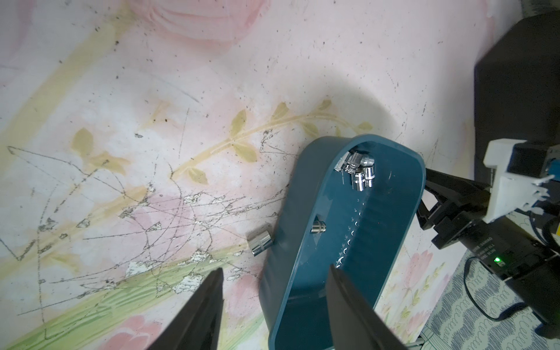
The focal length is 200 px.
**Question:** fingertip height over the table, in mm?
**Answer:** 120

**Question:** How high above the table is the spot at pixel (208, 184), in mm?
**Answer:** 0

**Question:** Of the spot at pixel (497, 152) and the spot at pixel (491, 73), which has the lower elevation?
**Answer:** spot at pixel (491, 73)

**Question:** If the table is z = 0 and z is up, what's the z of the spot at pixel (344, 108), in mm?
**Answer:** 0

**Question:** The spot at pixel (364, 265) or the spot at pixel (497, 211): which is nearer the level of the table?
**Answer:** spot at pixel (364, 265)

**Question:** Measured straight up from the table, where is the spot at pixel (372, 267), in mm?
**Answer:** 48

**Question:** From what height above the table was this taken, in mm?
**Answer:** 186

